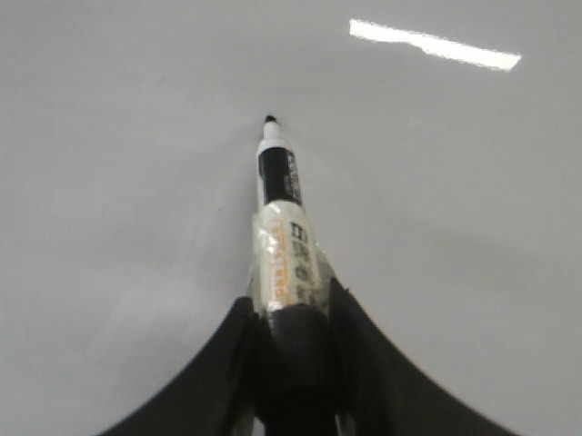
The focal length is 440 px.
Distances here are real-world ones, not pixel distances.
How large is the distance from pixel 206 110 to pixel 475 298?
0.143 m

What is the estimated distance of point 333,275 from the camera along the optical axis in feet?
0.417

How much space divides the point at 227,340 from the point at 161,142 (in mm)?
130

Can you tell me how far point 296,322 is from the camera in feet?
0.328

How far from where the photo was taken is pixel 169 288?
20.9 cm

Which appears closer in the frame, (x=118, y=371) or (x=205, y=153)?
(x=205, y=153)

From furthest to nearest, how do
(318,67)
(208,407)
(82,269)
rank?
1. (82,269)
2. (318,67)
3. (208,407)

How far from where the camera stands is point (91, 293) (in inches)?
8.43

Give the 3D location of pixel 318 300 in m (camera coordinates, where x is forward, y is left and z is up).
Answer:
(0.109, -0.006, -0.022)

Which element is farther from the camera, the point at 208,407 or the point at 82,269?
the point at 82,269

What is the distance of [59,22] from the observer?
195mm

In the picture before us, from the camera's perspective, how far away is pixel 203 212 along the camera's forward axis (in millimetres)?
199

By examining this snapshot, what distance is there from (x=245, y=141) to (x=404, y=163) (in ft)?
0.231

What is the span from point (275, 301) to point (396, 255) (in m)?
0.103

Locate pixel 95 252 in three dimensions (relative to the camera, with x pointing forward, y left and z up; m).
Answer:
(0.210, 0.093, -0.021)

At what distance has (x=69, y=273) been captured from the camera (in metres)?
0.213

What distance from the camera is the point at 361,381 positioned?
0.075 meters

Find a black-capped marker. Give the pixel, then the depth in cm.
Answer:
[279, 209], 13.6 cm
